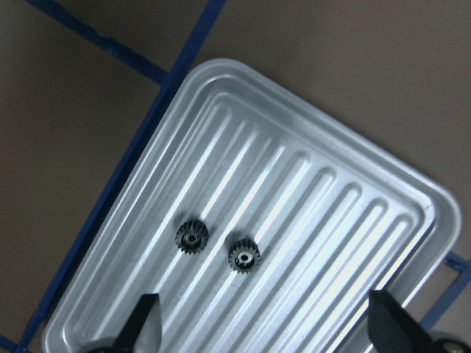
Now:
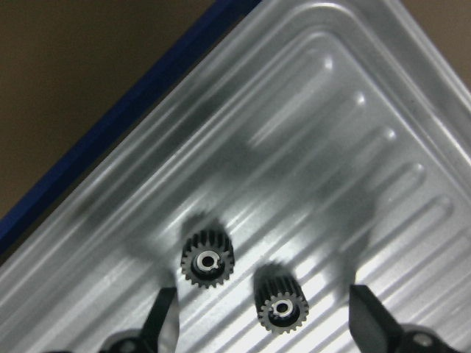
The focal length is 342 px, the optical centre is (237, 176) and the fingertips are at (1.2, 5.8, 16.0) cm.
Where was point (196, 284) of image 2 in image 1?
[187, 253]
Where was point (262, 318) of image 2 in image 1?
[231, 263]
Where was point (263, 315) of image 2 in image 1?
[231, 260]
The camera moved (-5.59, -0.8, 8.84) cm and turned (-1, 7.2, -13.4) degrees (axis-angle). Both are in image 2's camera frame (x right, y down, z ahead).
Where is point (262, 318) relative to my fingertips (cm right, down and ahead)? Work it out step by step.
In image 1: (231, 263)
Lens distortion: small
With the camera's turn undone = (231, 263) rotated by (1, -7.2, 13.4) degrees = (169, 249)
Disparity in x = 169 - 262 = -93 px
Pixels from centre = 169 - 237 = -68 px
Depth = (focal length * move right - pixels from centre * move ahead) / disparity = (342 * (-5.59) - (-68) * 8.84) / (-93) = (-1911.78 - (-601.12)) / (-93) = -1310.66 / (-93) = 14.1 cm
Right of the camera = (x - centre x) * depth / focal length = (262 - 237) * 14.1 / 342 = 1.0 cm
Down from the camera = (y - centre y) * depth / focal length = (318 - 176) * 14.1 / 342 = 5.9 cm
Offset = (right, down, depth) - fingertips = (1.0, 5.9, 14.1) - (1.2, 5.8, 16.0) = (-0.2, 0.1, -1.9) cm
Between the fingers? yes
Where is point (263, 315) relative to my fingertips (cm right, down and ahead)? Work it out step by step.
In image 1: (231, 260)
Lens distortion: small
With the camera's turn undone = (231, 260) rotated by (1, -7.2, 13.4) degrees = (169, 246)
Disparity in x = 169 - 263 = -94 px
Pixels from centre = 169 - 237 = -68 px
Depth = (focal length * move right - pixels from centre * move ahead) / disparity = (342 * (-5.59) - (-68) * 8.84) / (-94) = (-1911.78 - (-601.12)) / (-94) = -1310.66 / (-94) = 13.9 cm
Right of the camera = (x - centre x) * depth / focal length = (263 - 237) * 13.9 / 342 = 1.1 cm
Down from the camera = (y - centre y) * depth / focal length = (315 - 176) * 13.9 / 342 = 5.6 cm
Offset = (right, down, depth) - fingertips = (1.1, 5.6, 13.9) - (1.2, 5.8, 16.0) = (-0.1, -0.2, -2.1) cm
Between the fingers? yes
